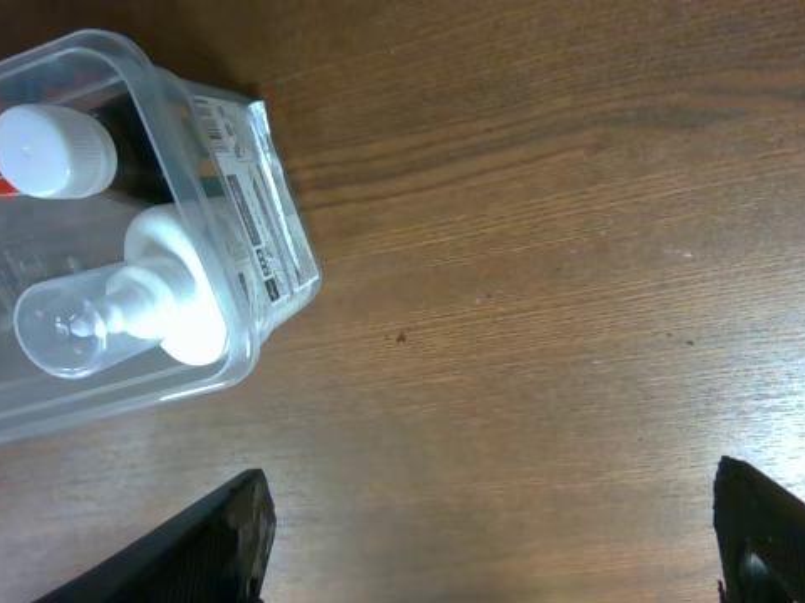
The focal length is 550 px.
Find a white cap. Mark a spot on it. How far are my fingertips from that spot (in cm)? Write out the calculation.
Where the fingertips would meet: pixel (470, 499), depth ≈ 9.5 cm
White cap: pixel (52, 144), depth ≈ 17.5 cm
Ahead = object depth − fingertip depth = 17.5 − 9.5 = 8.0 cm
Right of the fingertips ≈ -13.6 cm
Down from the fingertips ≈ -8.5 cm
Total distance = √(ahead² + right² + down²) = √(8.0² + (-13.6)² + (-8.5)²) = 17.9 cm
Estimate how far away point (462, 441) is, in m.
0.314
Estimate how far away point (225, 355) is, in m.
0.208
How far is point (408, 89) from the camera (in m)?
0.266
